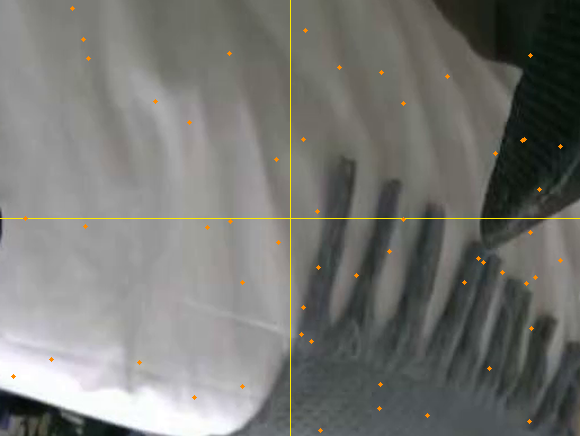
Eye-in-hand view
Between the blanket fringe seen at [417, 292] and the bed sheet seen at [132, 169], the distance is 0.203 metres.
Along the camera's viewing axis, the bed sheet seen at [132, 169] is 0.275 metres out.
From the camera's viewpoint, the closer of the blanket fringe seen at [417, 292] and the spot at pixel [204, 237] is the spot at pixel [204, 237].
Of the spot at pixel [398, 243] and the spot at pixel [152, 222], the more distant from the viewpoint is the spot at pixel [398, 243].
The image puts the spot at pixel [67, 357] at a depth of 0.278 metres.
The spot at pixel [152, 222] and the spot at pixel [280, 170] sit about 0.078 metres from each other.
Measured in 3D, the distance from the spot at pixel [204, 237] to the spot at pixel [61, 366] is 0.089 metres.
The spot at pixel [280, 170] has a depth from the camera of 0.319 metres.
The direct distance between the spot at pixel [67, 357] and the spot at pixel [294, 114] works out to 0.160 metres.
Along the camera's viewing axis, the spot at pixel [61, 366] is 0.279 metres out.
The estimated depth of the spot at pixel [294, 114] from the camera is 0.324 metres.
